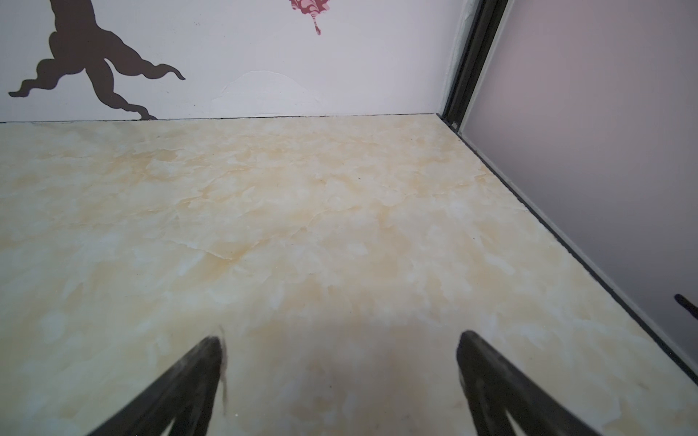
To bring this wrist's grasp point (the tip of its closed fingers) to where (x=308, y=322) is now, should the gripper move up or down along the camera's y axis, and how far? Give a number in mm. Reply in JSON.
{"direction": "down", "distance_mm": 30}

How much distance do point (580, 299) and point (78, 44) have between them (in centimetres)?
67.7

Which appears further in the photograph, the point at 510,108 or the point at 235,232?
the point at 510,108

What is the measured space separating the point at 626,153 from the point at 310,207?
33.0cm

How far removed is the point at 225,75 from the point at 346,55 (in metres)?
0.21

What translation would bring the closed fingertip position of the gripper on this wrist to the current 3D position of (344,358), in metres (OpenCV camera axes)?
(0.005, 0.046, 0.072)

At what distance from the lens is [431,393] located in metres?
0.15

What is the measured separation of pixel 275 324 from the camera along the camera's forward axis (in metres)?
0.18

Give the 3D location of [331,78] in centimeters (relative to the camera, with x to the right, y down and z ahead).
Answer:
(-1.4, -21.4, 43.7)

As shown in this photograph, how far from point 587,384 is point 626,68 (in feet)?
0.93

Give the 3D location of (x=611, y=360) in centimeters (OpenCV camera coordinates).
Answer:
(19.2, 10.2, 17.3)

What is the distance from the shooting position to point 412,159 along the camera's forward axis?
345mm

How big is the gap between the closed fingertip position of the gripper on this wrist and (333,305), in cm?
10.0

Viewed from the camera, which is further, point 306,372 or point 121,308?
point 121,308

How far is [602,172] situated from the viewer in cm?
27.1

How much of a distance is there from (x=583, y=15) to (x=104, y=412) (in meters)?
0.54

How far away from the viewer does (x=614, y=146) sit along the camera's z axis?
0.26 meters

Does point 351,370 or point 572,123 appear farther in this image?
point 572,123

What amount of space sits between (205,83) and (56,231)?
28.7cm

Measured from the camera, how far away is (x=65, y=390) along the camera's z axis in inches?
5.78

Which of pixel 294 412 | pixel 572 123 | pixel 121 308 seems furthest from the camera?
pixel 572 123

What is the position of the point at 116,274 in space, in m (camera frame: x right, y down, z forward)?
(-0.182, 0.053, 0.201)

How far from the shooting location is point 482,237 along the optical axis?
249 mm

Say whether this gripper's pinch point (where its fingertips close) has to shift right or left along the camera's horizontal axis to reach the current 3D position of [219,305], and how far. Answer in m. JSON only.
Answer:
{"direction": "left", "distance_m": 0.090}

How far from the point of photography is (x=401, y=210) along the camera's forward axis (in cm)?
27.1

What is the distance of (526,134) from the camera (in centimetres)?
36.0

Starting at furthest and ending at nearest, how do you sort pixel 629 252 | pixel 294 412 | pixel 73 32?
pixel 73 32, pixel 629 252, pixel 294 412
